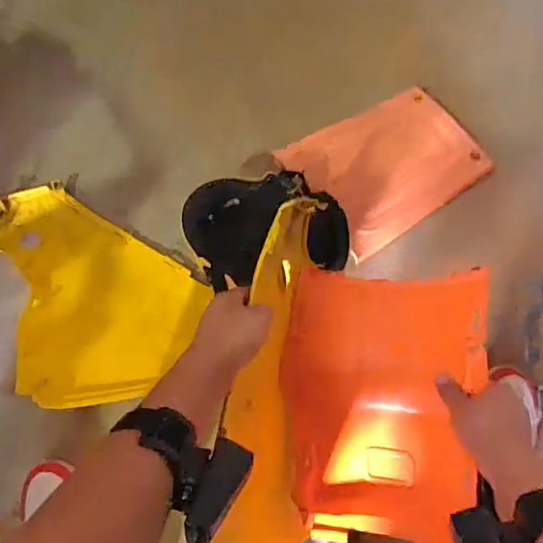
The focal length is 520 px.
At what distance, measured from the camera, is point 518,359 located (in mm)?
838

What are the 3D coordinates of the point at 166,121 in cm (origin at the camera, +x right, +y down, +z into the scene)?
(-22.7, -32.3, 111.3)

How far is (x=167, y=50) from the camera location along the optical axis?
1.20 metres

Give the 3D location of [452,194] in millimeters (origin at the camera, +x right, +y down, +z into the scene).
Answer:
(329, -140, 937)

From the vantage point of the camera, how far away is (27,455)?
2.497 ft

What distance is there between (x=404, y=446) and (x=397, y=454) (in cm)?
1.3

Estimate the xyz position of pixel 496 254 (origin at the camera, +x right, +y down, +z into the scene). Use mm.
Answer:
(458, -35, 1054)

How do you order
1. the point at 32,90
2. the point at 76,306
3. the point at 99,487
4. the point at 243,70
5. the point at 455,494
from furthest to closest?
1. the point at 243,70
2. the point at 32,90
3. the point at 76,306
4. the point at 455,494
5. the point at 99,487

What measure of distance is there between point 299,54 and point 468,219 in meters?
0.61

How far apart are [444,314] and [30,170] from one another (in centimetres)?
83.0

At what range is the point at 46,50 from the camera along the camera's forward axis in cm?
116.1

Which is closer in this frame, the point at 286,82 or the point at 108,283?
the point at 108,283

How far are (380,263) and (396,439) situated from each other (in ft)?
1.11

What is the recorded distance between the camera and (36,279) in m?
0.86

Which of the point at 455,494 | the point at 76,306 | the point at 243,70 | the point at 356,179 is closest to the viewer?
the point at 455,494

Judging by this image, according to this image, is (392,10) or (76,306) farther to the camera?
(392,10)

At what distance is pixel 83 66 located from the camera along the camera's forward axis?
1153 millimetres

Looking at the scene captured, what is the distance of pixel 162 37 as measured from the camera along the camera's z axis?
120.5cm

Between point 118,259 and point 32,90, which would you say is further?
point 32,90

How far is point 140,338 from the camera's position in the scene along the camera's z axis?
0.83 meters

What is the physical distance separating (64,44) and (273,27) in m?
0.50

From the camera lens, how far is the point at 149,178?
3.368ft

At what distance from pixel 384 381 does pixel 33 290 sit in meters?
0.58
